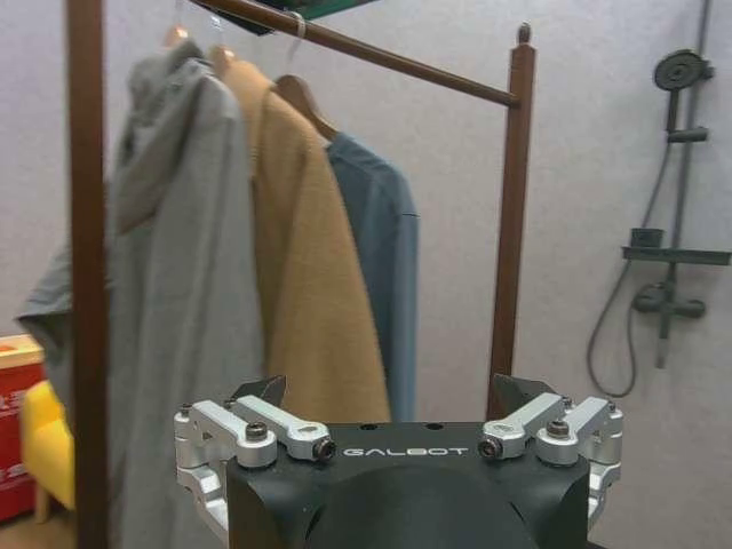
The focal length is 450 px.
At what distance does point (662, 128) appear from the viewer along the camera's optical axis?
1429mm

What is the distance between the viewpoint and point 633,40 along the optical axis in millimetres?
1464

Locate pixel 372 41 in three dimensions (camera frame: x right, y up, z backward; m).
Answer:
(0.020, 1.085, -2.027)

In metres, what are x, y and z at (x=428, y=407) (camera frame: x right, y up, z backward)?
(0.259, -0.542, -1.934)

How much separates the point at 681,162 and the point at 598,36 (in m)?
0.525

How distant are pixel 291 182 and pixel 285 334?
13.9cm

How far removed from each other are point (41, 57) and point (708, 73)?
227.1 centimetres

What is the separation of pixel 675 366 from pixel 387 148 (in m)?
1.380

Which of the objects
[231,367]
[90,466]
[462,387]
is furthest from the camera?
[462,387]

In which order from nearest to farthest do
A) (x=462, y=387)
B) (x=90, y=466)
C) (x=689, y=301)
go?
(x=90, y=466) < (x=689, y=301) < (x=462, y=387)

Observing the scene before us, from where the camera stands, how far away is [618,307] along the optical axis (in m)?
1.524

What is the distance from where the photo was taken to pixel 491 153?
5.749 feet

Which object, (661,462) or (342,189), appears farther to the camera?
(661,462)

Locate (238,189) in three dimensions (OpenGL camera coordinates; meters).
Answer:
(-0.108, 0.077, -0.375)

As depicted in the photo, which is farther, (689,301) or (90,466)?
(689,301)

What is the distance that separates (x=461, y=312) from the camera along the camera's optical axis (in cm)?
185.7

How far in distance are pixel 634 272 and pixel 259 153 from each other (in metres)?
1.457

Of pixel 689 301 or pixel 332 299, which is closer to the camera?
pixel 332 299

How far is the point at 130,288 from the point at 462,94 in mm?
1589

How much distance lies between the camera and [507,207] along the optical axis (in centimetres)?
92.3

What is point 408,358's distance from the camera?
51.4 centimetres

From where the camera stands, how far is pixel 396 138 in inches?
78.62

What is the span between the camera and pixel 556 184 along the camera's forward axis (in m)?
1.624
